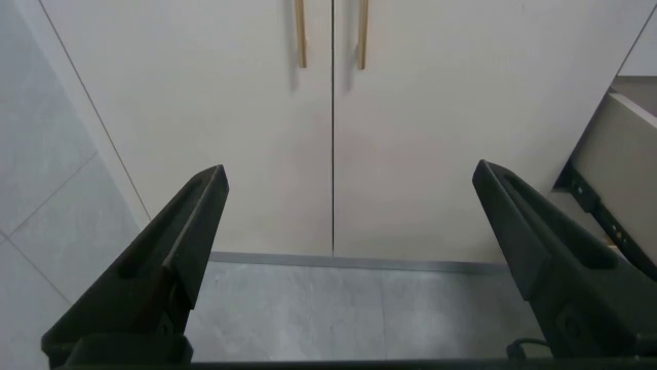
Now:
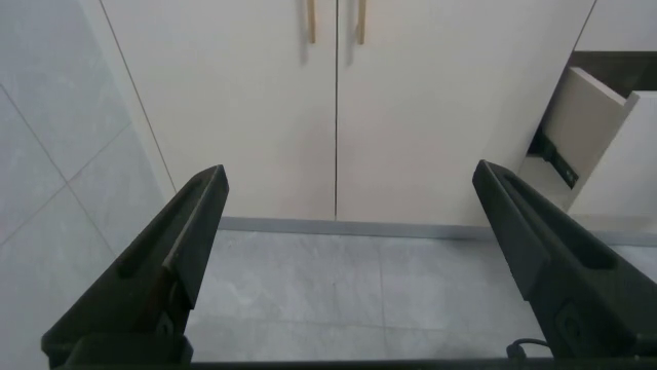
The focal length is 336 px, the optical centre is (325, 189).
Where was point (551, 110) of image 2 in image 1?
[584, 141]
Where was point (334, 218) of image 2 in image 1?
[331, 254]
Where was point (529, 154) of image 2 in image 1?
[556, 188]
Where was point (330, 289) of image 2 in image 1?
[326, 333]
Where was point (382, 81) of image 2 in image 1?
[387, 109]
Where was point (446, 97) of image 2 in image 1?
[461, 127]
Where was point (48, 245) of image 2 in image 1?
out of view
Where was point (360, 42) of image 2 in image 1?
[361, 67]
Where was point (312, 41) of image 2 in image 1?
[303, 65]
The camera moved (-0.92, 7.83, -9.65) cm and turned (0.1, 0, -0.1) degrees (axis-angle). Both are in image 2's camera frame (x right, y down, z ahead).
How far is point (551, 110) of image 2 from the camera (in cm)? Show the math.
Match in image 1: (584, 141)
Lens distortion: small
With the camera's turn undone = (584, 141) rotated by (-0.1, 0, 0.1) degrees = (584, 142)
Parallax in x = 584 - 551 = 33 px
Pixels from centre = 584 - 325 = 259 px
Depth = (focal length * move right - pixels from centre * move ahead) / parallax = (336 * (-0.92) - 259 * (-9.65)) / 33 = (-309.12 - (-2499.35)) / 33 = 2190.23 / 33 = 66.4 cm
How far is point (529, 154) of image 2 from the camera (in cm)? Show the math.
Match in image 1: (556, 188)
Lens distortion: small
With the camera's turn undone = (556, 188) rotated by (-0.1, 0, 0.1) degrees = (556, 189)
Parallax in y = 189 - 154 = 35 px
Pixels from centre = 189 - 189 = 0 px
Depth = (focal length * move down - pixels from centre * move ahead) / parallax = (336 * 7.83 - 0 * (-9.65)) / 35 = (2630.88 - 0) / 35 = 2630.88 / 35 = 75.2 cm
